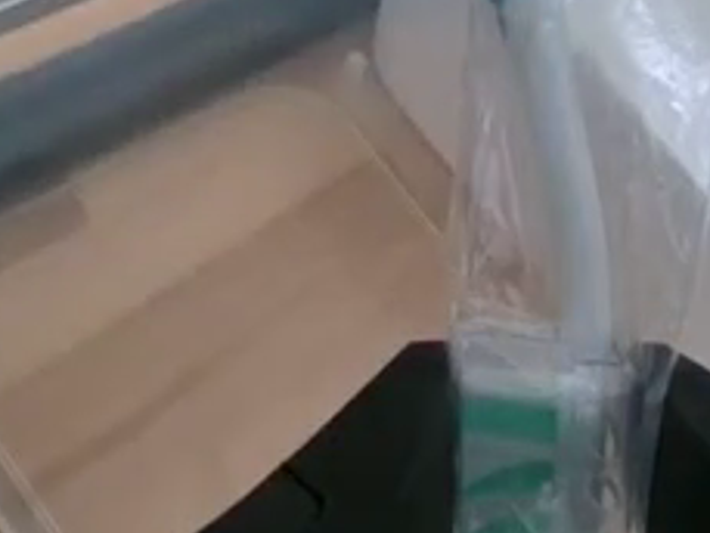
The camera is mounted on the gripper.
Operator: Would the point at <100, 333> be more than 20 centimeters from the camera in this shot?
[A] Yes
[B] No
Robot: [A]
